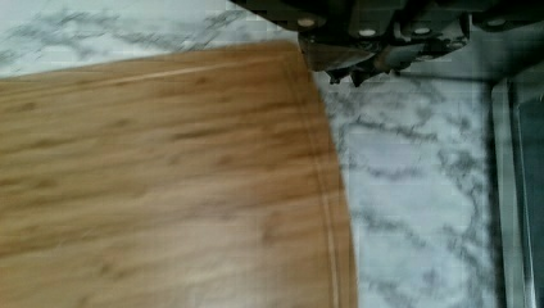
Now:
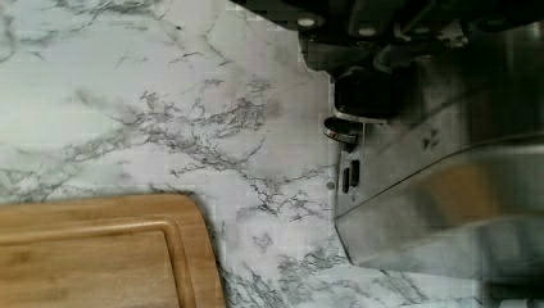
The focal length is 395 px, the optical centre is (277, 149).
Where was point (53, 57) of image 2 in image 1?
out of view
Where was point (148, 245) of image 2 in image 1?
[272, 70]
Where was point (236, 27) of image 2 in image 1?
out of view
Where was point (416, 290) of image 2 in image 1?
[440, 94]
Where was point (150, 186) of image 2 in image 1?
[263, 41]
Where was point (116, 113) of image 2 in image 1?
out of view
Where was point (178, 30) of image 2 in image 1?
out of view
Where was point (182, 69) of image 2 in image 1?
out of view
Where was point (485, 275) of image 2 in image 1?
[485, 74]
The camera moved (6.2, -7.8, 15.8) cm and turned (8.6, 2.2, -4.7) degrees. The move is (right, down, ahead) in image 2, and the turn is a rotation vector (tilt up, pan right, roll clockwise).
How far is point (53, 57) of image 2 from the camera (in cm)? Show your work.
Match in image 1: out of view, so can't triangulate
Estimated depth ~ 29.6 cm
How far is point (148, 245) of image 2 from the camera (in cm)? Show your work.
Match in image 1: (272, 70)
Lens distortion: small
Without the rotation = (272, 70) rotated by (-8.6, -2.2, 4.7) degrees = (261, 129)
Shift in y = 129 - 245 = -116 px
Pixels from centre = 129 - 149 = -20 px
Depth = (focal length * move down - pixels from centre * move ahead) / shift = (395 * (-7.8) - (-20) * 15.8) / (-116) = (-3081 - (-316)) / (-116) = -2765 / (-116) = 23.8 cm
